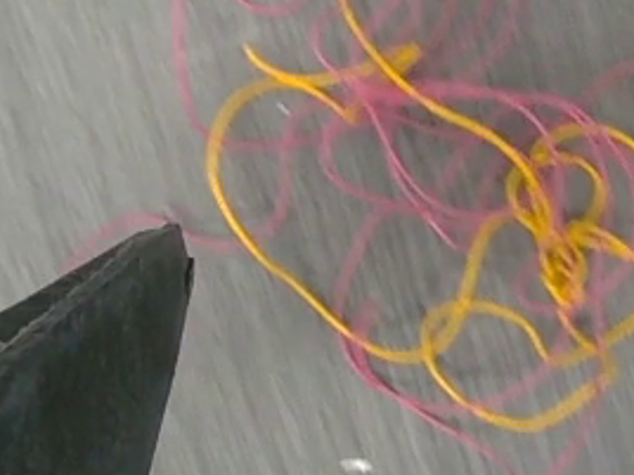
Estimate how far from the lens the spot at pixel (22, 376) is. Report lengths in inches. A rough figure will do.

The spot at pixel (22, 376) lies at roughly 4 in from the camera.

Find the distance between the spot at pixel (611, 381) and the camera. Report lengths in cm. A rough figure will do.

From where the picture was taken, the spot at pixel (611, 381) is about 31 cm away.

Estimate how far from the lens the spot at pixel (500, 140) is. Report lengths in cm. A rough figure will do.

The spot at pixel (500, 140) is at a depth of 29 cm.

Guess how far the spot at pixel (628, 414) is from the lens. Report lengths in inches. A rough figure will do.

The camera is separated from the spot at pixel (628, 414) by 12 in.

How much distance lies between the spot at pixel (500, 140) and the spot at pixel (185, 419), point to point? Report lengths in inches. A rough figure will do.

Taking depth into account, the spot at pixel (500, 140) and the spot at pixel (185, 419) are 5 in apart.

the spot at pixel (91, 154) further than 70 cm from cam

No.

